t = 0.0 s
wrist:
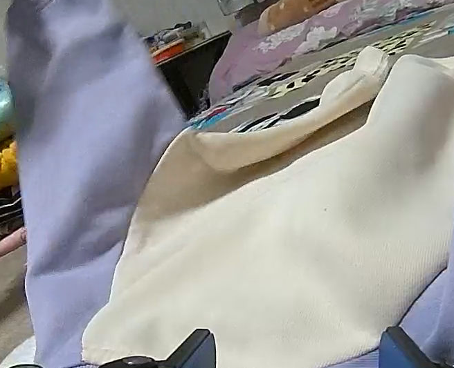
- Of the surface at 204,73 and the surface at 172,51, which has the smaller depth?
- It looks like the surface at 172,51 is nearer.
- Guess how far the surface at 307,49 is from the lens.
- Somewhere near 1.38 m.
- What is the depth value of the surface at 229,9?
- Close to 1.90 m.
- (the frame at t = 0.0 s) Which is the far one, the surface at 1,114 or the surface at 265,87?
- The surface at 265,87, I'd say.
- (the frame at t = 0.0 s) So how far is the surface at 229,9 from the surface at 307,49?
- I get 0.63 m.
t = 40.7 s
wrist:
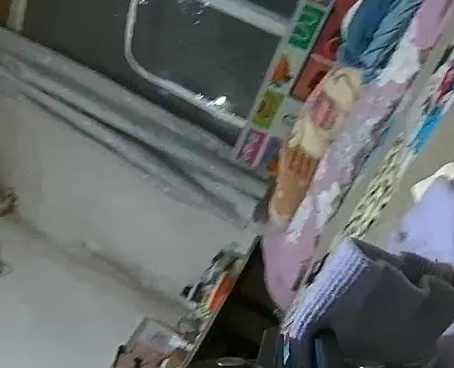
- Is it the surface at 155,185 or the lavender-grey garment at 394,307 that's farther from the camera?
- The surface at 155,185 is further.
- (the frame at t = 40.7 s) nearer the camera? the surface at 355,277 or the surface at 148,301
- The surface at 355,277, it seems.
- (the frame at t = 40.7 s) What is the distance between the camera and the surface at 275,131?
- Maybe 1.90 m.
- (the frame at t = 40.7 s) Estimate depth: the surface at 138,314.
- Looks like 2.44 m.
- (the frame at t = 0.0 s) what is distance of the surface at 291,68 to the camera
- About 1.23 m.
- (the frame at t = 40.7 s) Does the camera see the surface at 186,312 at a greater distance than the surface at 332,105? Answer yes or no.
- yes
